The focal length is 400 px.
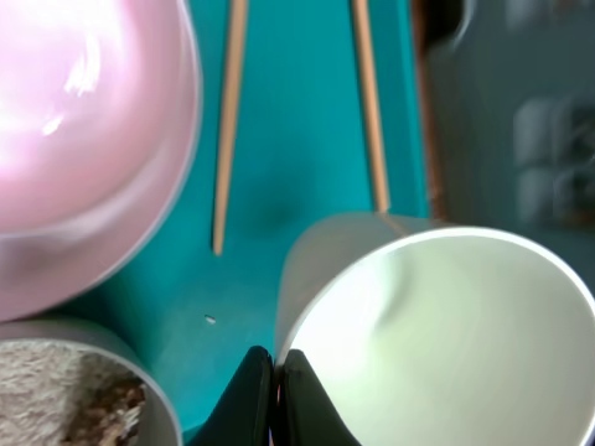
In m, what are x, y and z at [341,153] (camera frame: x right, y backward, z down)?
(0.023, -0.216, -0.037)

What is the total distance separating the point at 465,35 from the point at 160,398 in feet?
0.722

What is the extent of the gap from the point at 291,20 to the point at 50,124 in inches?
4.61

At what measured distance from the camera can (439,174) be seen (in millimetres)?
249

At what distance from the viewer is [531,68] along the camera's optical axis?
0.181 metres

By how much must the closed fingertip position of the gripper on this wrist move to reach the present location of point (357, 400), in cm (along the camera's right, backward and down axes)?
(2.7, -4.8, 2.9)

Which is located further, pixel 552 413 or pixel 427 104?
pixel 427 104

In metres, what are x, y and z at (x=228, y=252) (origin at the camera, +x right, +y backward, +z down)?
(-0.035, -0.203, 0.015)

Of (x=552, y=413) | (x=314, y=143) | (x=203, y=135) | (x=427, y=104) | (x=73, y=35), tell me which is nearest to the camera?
(x=552, y=413)

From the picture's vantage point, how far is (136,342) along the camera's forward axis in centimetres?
19.4

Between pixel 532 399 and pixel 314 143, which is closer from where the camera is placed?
pixel 532 399

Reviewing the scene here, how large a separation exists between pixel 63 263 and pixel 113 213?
0.095ft

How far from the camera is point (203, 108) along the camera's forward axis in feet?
0.599

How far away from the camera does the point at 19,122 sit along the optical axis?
5.91 inches

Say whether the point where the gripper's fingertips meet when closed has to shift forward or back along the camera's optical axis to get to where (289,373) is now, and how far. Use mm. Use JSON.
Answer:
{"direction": "back", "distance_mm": 18}

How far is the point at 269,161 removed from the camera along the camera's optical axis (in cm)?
20.1

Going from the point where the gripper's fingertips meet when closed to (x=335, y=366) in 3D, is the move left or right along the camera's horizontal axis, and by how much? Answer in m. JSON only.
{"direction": "right", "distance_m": 0.020}

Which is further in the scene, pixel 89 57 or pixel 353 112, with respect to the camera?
pixel 353 112

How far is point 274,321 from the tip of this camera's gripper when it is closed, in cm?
12.9

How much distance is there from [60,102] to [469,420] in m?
0.186

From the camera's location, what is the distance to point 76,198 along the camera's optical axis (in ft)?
0.513

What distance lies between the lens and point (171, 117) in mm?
159

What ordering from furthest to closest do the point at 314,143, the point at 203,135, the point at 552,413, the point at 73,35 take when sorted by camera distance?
the point at 314,143
the point at 203,135
the point at 73,35
the point at 552,413

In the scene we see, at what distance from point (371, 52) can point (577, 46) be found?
0.285ft

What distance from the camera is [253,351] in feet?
0.290

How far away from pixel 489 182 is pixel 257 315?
14.4 cm

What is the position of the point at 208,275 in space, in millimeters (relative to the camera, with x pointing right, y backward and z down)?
(-45, -201, 27)
